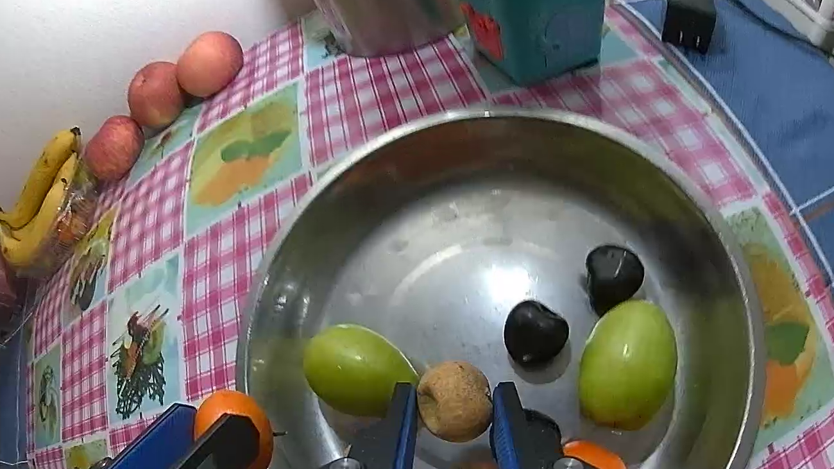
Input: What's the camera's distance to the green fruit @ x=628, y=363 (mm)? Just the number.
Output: 130
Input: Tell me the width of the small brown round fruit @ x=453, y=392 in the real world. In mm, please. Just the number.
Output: 22
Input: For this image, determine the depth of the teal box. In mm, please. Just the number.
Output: 166
